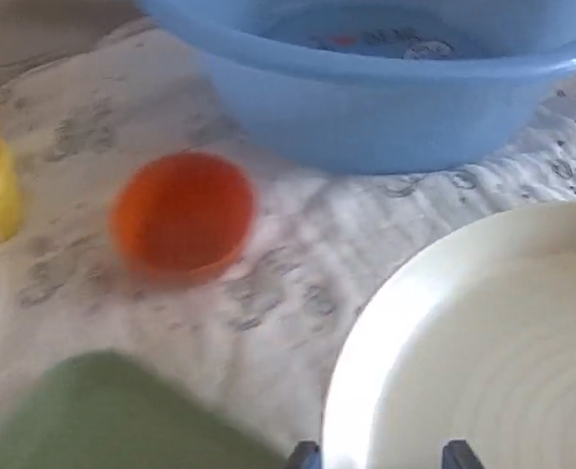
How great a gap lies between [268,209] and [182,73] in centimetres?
13.5

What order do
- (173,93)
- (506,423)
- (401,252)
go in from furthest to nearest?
1. (173,93)
2. (401,252)
3. (506,423)

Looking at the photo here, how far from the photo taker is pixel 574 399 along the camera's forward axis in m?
0.162

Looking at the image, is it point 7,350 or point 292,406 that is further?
point 7,350

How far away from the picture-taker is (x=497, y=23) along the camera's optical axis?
0.402 m

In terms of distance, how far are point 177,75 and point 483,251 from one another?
0.879ft

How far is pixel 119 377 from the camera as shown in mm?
247

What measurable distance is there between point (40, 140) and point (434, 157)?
23.9 centimetres

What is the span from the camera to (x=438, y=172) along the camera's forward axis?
324 mm

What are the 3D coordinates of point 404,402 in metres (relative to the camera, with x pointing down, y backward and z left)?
(0.047, -0.166, -0.032)

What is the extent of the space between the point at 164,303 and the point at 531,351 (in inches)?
6.68

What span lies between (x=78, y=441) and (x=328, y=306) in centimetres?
12.3

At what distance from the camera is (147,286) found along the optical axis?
289mm

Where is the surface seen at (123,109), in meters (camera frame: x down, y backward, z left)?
(-0.080, -0.383, 0.106)

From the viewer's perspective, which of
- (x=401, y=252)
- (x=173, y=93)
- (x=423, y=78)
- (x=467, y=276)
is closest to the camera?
(x=467, y=276)

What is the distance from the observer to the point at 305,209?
315 mm

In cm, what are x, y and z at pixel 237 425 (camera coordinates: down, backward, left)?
(6.9, -22.0, 2.0)

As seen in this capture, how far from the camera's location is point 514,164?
0.324 meters

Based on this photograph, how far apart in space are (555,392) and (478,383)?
0.024 meters

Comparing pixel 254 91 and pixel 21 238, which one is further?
pixel 21 238

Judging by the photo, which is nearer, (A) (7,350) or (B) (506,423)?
(B) (506,423)

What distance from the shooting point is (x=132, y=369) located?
245 millimetres

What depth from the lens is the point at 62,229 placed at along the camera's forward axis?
322 mm
